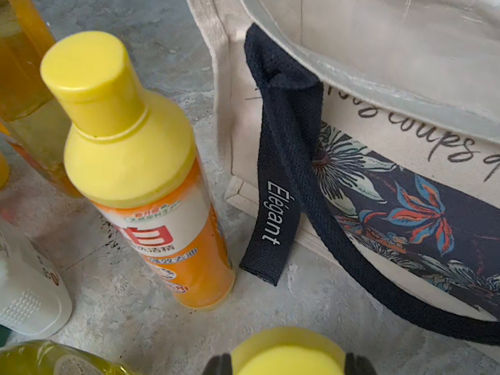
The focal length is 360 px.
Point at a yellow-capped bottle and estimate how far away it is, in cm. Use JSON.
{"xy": [130, 154], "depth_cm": 14.1}
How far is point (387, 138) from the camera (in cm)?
20.4
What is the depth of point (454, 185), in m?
0.201
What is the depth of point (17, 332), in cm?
29.7
